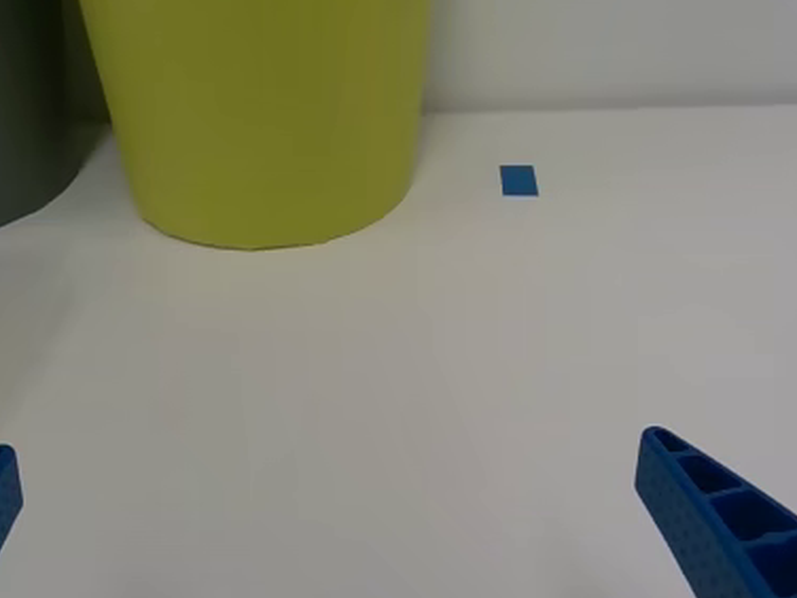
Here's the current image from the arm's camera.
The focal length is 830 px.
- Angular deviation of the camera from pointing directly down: 56 degrees
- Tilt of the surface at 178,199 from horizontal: 86 degrees
